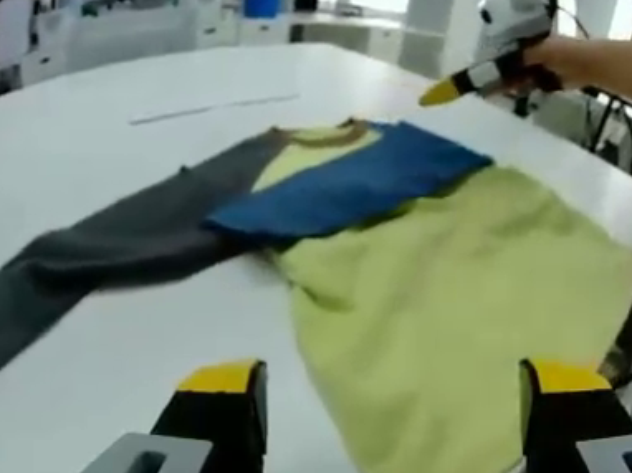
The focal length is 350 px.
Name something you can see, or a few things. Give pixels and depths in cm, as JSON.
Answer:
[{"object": "grey sleeve", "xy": [95, 265], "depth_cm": 22.7}, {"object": "white table", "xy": [95, 141], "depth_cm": 41.9}, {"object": "blue sleeve", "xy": [344, 181], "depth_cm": 32.8}]

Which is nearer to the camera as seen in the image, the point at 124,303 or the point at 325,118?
the point at 124,303

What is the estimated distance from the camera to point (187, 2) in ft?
6.111

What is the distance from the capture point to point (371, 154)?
38.8 centimetres

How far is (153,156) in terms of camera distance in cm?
38.9

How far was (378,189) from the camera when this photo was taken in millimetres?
320

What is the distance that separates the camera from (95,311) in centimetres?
21.2

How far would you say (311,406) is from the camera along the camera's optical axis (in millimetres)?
178

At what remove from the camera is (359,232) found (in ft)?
0.927

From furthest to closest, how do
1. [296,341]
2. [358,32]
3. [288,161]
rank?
[358,32], [288,161], [296,341]

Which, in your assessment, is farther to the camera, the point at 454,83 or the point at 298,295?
the point at 454,83

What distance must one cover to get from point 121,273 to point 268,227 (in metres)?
0.122

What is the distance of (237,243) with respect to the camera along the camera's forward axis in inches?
10.89

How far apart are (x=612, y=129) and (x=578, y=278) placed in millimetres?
1909

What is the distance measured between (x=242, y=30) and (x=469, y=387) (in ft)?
8.377

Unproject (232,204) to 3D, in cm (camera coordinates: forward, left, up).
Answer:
(29.8, 7.3, 2.7)

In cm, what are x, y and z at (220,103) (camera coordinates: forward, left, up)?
(54.2, 16.6, 21.5)

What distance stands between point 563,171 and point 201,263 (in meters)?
0.518
